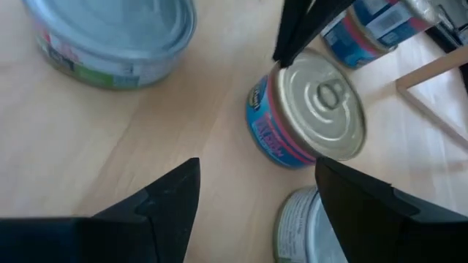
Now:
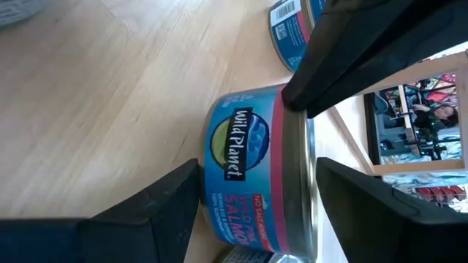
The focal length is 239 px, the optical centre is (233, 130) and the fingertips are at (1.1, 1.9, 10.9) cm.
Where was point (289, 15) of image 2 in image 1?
[335, 23]
